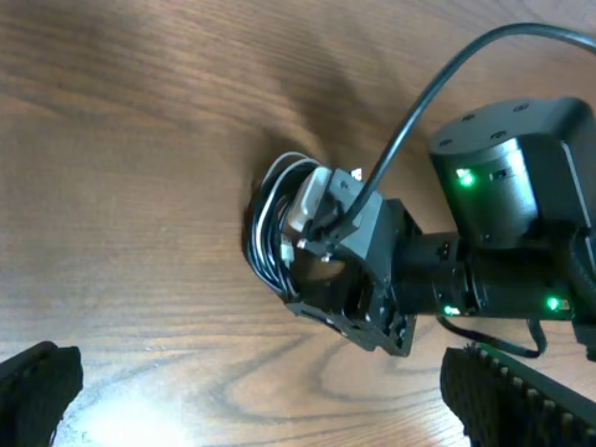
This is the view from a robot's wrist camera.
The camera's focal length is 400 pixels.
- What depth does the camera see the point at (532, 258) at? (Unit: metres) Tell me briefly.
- The camera is separated from the point at (532, 258) by 0.214 metres.
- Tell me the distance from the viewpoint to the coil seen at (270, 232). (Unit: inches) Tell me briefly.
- The coil seen at (270, 232) has a depth from the camera of 12.9 inches.
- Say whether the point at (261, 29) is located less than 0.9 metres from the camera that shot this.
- Yes.
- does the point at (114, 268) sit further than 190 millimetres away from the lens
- Yes.
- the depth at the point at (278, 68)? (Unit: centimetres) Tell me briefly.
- In camera coordinates, the point at (278, 68) has a depth of 38.9 centimetres.
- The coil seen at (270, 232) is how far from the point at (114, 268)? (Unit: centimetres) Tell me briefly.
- Straight-line distance, the point at (114, 268) to the coil seen at (270, 232): 12.2 centimetres.
